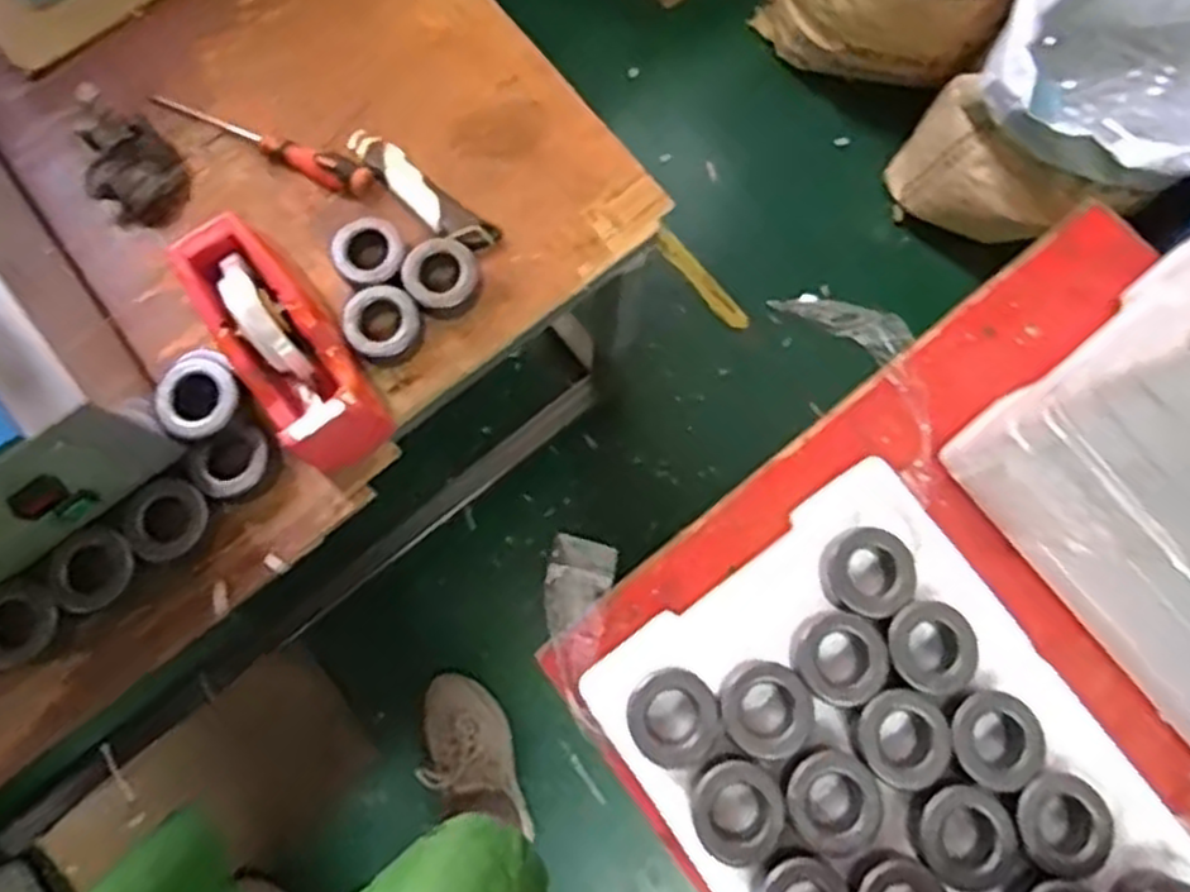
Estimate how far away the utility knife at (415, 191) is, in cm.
79.1
